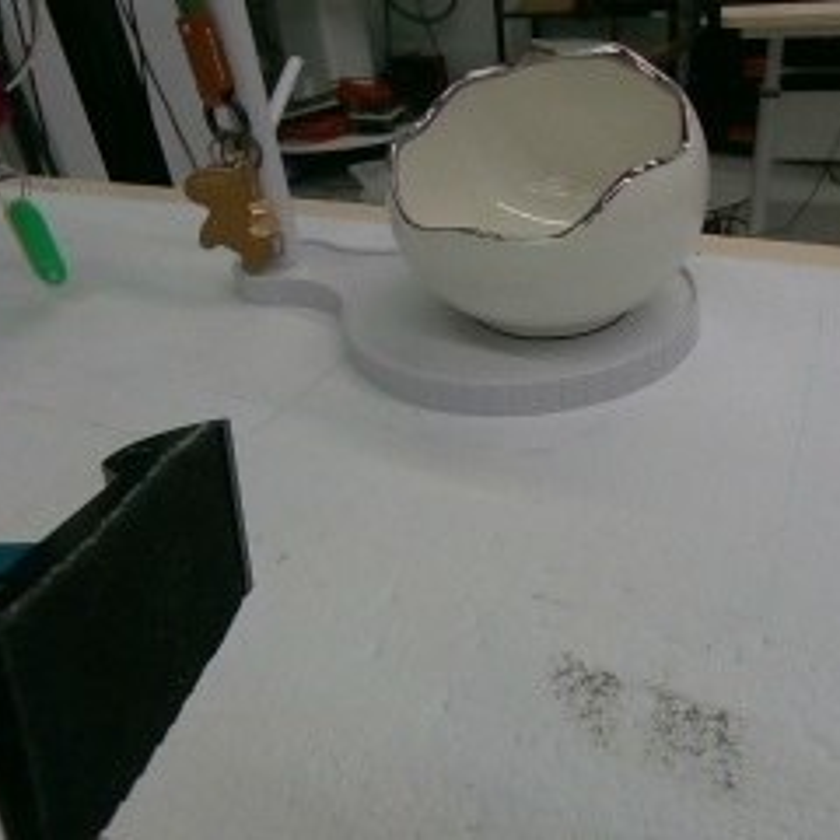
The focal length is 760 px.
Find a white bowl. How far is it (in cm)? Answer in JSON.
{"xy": [551, 162], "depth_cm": 35.8}
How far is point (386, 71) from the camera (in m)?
3.121
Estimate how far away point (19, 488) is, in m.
0.285
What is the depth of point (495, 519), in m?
0.255
